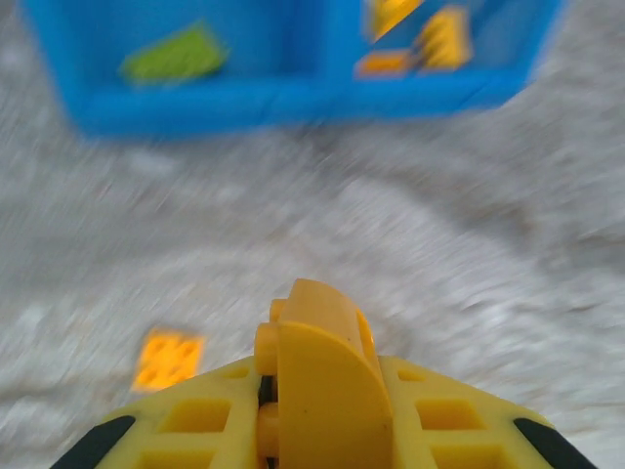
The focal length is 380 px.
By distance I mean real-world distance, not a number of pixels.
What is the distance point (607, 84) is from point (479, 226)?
241 mm

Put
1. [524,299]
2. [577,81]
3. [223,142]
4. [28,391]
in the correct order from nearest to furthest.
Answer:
[28,391], [223,142], [524,299], [577,81]

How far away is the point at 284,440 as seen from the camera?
66mm

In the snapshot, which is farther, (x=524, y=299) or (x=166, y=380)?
(x=524, y=299)

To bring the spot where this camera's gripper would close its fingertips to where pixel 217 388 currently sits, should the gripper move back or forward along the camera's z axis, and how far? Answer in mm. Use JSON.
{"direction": "back", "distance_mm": 20}

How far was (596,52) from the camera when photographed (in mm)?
400

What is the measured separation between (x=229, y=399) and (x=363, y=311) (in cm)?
20.2

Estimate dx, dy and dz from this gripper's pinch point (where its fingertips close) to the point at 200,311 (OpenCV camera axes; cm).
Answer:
(-7.4, 1.3, 14.6)

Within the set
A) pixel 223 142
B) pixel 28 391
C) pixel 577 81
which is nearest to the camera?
pixel 28 391

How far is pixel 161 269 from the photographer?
240 mm

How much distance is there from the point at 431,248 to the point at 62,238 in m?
0.248

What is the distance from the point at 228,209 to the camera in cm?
26.1

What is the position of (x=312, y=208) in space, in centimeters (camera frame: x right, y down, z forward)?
(-0.3, -1.9, 27.6)

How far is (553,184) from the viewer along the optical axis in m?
0.337

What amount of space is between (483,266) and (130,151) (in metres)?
0.271

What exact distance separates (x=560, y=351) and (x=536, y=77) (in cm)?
25.5

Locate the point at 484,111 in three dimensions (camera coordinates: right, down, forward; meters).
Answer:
(0.150, -0.110, 0.340)

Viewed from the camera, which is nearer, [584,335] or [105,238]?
[105,238]

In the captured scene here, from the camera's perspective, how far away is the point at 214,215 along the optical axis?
0.257 m

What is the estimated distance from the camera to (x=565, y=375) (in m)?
0.290

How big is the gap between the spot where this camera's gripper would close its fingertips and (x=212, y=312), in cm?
16.3

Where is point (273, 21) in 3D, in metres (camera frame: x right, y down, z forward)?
(-0.035, -0.170, 0.303)

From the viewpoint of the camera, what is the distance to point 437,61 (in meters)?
0.308

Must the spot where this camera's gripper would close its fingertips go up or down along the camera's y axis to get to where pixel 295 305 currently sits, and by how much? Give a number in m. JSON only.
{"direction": "up", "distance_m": 0.022}

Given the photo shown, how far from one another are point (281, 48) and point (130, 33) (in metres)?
0.109

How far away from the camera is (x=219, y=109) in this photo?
0.226 meters
